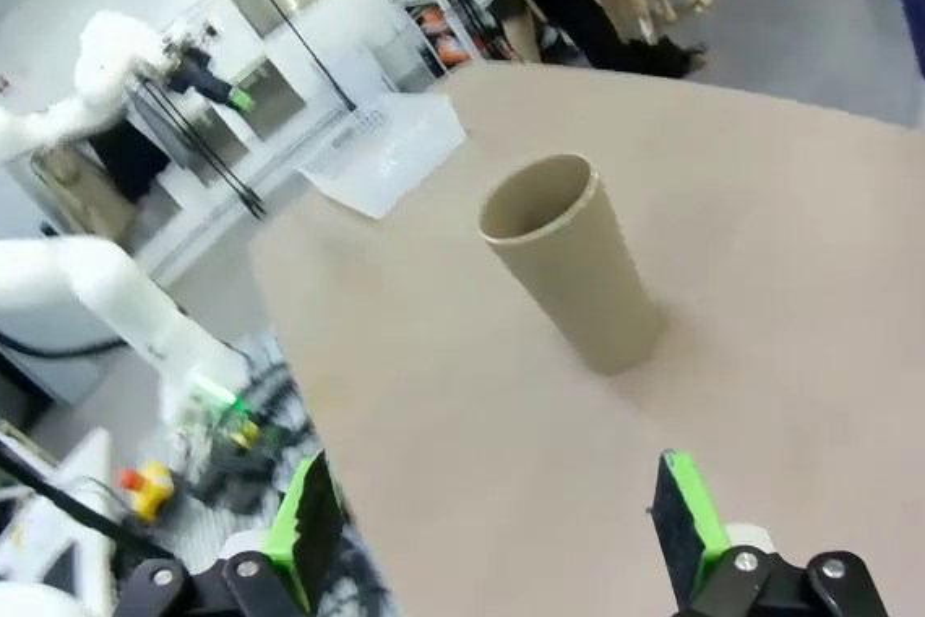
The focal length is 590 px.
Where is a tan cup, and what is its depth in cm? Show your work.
Location: (534, 202)
Endpoints: (517, 171), (643, 360)
Span in the image = sqrt((643 - 517)**2 + (360 - 171)**2) = 227 px
Real span ~ 17.0 cm
Depth = focal length * real span / span in the image = 590 * 17.0 / 227 = 44.2 cm
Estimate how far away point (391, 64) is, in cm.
415.8
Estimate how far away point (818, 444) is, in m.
0.320
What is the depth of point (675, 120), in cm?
63.2
